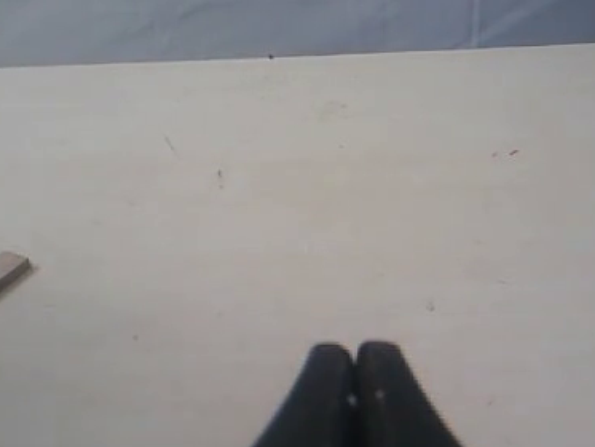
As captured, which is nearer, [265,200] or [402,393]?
[402,393]

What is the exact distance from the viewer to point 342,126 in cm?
55.6

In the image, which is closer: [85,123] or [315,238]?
[315,238]

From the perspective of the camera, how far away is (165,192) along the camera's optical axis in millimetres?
500

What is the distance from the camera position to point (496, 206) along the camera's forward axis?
18.20 inches

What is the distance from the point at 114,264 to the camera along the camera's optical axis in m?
0.442

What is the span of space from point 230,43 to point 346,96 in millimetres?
272

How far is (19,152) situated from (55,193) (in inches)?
2.57

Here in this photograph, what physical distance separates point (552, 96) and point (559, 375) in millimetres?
286

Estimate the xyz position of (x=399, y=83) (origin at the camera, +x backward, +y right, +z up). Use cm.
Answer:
(-60.9, 8.0, 11.0)

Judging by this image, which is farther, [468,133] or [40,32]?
[40,32]

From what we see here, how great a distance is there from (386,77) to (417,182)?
0.157m

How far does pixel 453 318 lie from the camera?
1.267ft

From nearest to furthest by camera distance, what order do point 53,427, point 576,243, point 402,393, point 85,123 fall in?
point 402,393 < point 53,427 < point 576,243 < point 85,123

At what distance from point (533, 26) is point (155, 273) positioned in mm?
543

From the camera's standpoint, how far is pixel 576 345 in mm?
365

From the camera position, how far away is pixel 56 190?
1.668 ft

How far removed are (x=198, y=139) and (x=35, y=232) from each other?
13.1 centimetres

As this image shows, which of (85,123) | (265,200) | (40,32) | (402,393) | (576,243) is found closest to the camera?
(402,393)

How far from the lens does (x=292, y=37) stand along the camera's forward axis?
0.821 metres

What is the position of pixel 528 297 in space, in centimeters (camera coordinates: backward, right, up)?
(-39.4, 11.8, -3.8)

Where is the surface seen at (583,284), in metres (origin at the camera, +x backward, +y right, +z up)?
(-0.399, 0.147, -0.032)

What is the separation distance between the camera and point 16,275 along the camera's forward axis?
440 millimetres
